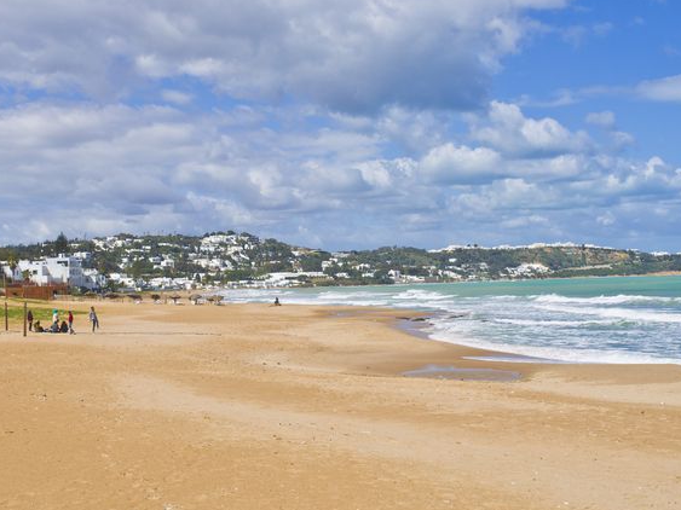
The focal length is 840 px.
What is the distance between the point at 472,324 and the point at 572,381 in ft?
87.5

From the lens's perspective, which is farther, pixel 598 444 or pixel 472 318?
pixel 472 318

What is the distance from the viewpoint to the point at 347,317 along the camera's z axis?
209ft

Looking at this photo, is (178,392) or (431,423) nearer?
(431,423)

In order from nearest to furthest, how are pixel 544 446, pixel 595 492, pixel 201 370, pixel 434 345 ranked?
1. pixel 595 492
2. pixel 544 446
3. pixel 201 370
4. pixel 434 345

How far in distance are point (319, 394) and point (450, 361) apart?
37.6 feet

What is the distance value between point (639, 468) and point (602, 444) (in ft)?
5.79

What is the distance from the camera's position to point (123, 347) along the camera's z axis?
30.0 meters

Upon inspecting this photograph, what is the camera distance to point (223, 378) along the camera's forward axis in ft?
70.4

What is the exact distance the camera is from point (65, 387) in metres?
18.0

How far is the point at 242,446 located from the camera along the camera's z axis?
12362mm

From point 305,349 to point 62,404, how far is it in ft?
64.1

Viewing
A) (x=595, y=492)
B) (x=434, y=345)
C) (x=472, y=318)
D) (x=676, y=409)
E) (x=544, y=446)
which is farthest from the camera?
(x=472, y=318)

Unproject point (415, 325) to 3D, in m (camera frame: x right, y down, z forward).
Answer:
(4.48, 4.29, 51.67)

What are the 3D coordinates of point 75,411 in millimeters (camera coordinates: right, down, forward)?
(-4755, 2821, 14808)

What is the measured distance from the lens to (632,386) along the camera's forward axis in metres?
22.5

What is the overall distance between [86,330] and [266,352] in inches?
530

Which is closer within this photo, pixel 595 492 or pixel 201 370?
pixel 595 492

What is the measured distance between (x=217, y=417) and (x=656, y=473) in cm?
711

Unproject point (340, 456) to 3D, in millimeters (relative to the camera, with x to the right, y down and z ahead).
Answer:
(-15, 2859, 12070)

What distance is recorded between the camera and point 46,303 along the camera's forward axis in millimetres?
71785

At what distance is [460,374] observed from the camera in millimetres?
25931

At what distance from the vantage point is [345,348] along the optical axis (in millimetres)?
35981
